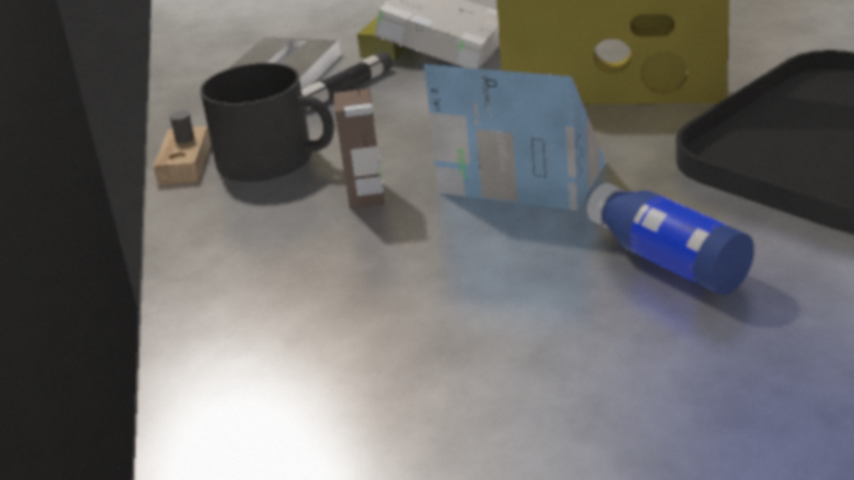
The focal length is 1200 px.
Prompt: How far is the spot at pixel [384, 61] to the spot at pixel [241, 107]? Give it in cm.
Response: approximately 22.8 centimeters

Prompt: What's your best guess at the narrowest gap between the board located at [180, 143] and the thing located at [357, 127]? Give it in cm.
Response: approximately 13.2 centimeters

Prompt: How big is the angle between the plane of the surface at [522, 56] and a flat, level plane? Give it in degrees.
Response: approximately 90 deg

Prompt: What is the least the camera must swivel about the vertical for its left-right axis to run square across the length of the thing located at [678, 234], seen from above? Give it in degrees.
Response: approximately 35 deg

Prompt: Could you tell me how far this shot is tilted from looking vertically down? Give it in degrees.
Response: approximately 58 deg

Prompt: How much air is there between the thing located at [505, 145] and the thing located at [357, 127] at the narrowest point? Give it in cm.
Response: approximately 4.3 centimeters

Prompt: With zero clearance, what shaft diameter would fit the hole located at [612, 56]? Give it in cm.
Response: approximately 3.3 centimeters

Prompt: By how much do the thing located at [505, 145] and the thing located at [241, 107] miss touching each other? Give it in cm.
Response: approximately 9.9 centimeters

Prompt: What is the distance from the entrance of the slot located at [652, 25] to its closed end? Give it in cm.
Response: approximately 2.1 centimeters

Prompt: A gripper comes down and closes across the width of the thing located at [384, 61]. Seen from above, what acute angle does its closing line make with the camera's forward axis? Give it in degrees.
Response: approximately 46 deg

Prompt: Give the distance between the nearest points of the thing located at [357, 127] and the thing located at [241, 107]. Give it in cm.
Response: approximately 3.6 centimeters

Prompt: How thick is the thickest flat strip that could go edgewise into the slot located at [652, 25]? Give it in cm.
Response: approximately 2.1 centimeters

